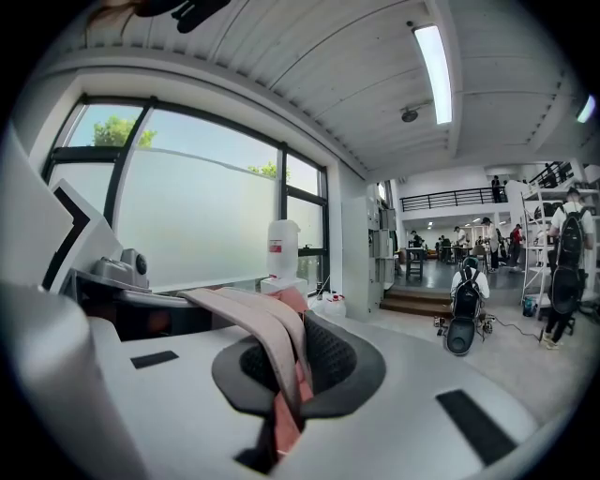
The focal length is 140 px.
**How far off is point (243, 171) from whoever took this picture? In cm, please.**
146 cm

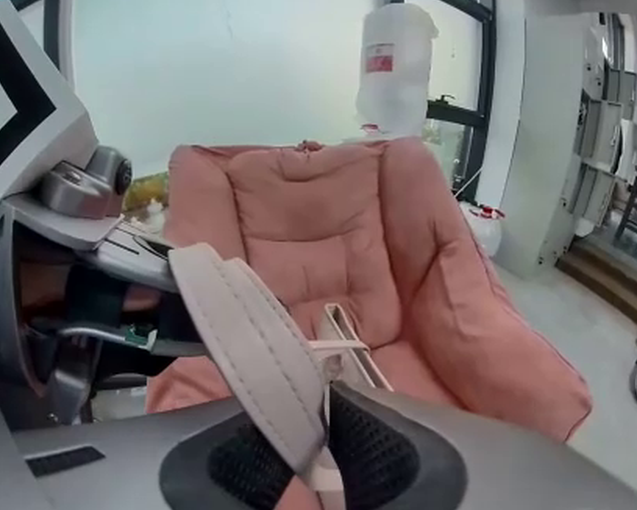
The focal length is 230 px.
**How far off is point (444, 147) from whoever took this picture? In cm, please.**
167 cm

